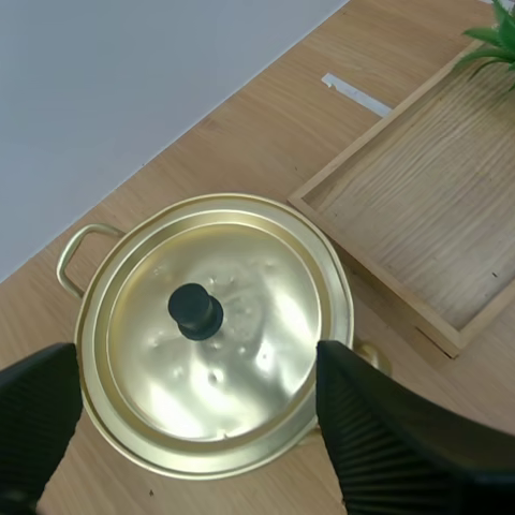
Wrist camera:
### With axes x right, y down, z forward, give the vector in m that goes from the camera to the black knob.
[-0.023, 0.029, 0.219]

